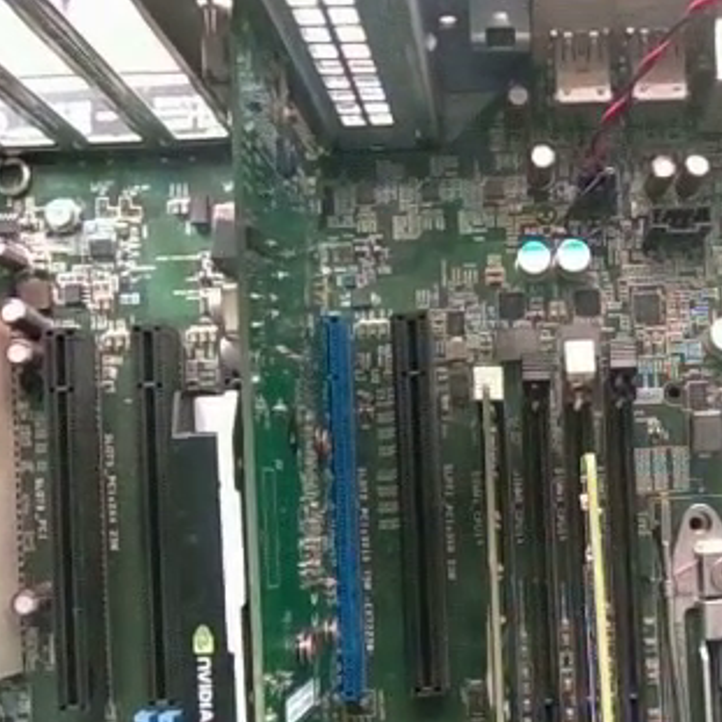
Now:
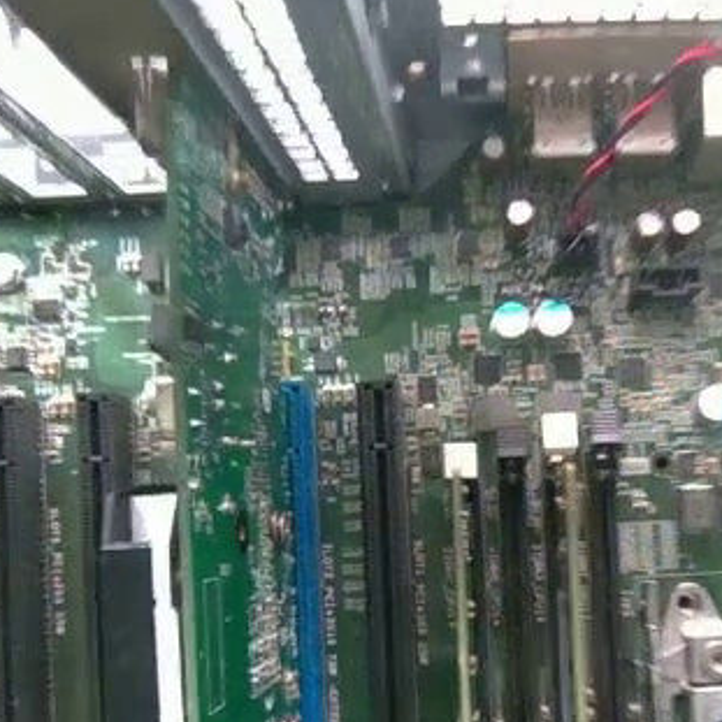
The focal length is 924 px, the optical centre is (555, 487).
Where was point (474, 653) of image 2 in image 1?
[501, 565]
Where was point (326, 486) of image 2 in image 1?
[361, 413]
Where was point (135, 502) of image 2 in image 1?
[199, 401]
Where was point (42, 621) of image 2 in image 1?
[98, 537]
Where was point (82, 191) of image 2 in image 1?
[137, 137]
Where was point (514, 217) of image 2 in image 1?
[537, 159]
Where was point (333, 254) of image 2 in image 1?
[367, 198]
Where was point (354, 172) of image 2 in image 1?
[389, 118]
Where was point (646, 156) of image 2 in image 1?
[660, 102]
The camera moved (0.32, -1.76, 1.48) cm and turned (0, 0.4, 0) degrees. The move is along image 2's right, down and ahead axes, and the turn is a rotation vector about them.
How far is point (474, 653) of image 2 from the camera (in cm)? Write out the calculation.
In image 1: (501, 565)
Lens distortion: small
Corrected for the turn = (501, 565) rotated by (0, -0.4, 0) degrees = (495, 565)
Disparity in y = 565 - 653 = -88 px
Pixels from centre = 565 - 487 = 78 px
Depth = (focal length * move down - pixels from centre * move ahead) / disparity = (924 * (-1.76) - 78 * 1.48) / (-88) = (-1626.24 - 115.44) / (-88) = -1741.68 / (-88) = 19.8 cm
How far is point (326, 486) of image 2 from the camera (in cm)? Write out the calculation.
In image 1: (361, 413)
Lens distortion: small
Corrected for the turn = (361, 413) rotated by (0, -0.4, 0) degrees = (354, 413)
Disparity in y = 413 - 486 = -73 px
Pixels from centre = 413 - 487 = -74 px
Depth = (focal length * move down - pixels from centre * move ahead) / disparity = (924 * (-1.76) - (-74) * 1.48) / (-73) = (-1626.24 - (-109.52)) / (-73) = -1516.72 / (-73) = 20.8 cm
